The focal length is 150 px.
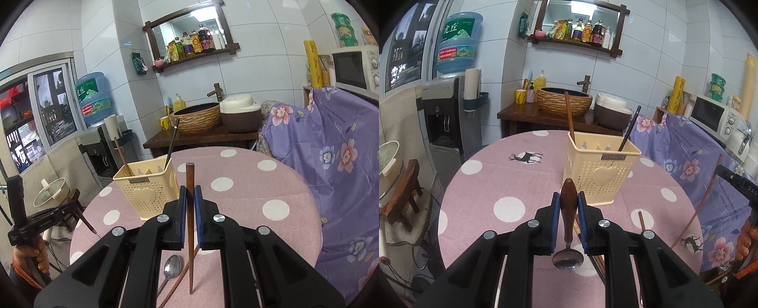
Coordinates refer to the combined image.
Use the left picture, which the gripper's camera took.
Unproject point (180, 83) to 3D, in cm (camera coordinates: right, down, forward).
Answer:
(-8.2, -61.8, 119.8)

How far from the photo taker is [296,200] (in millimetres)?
287

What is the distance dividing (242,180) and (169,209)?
0.387 m

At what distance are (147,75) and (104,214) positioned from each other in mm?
1129

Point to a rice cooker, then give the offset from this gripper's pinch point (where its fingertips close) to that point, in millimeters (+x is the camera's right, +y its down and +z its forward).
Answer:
[240, 113], offset (256, -239, 558)

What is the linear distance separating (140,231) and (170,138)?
3.143 feet

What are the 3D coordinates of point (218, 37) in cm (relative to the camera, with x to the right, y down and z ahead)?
(21.7, -87.8, 83.9)

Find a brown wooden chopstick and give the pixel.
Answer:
(190,189)

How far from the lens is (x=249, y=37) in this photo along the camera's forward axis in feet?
2.659

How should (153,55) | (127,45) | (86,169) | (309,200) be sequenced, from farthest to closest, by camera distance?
(153,55), (86,169), (127,45), (309,200)

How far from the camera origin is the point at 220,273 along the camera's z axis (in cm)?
19.9

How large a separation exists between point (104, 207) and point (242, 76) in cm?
123.8

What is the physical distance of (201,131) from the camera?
0.916m

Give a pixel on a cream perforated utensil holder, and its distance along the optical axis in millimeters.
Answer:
(147,187), 308 millimeters

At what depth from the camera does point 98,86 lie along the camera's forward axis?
2.740ft

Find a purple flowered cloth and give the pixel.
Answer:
(331,154)

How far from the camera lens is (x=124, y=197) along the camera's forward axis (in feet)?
1.630

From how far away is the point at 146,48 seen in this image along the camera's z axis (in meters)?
1.070

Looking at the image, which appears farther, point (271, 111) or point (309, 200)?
point (271, 111)

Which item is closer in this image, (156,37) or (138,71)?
(138,71)

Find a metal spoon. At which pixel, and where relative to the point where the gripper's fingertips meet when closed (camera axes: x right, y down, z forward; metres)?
[172,269], offset (-0.034, 0.188, 0.084)

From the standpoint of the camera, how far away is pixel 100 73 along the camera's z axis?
83.5 cm
